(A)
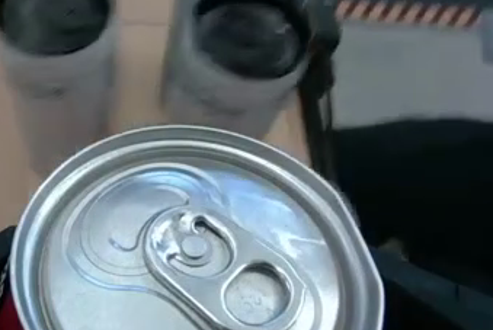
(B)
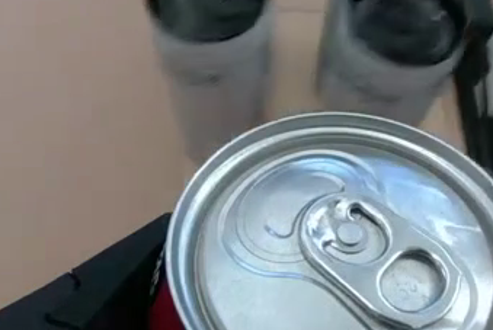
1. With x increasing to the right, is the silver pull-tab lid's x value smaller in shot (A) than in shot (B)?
Yes
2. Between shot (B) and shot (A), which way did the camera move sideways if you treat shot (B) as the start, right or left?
Right
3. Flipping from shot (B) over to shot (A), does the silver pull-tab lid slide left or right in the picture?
Left
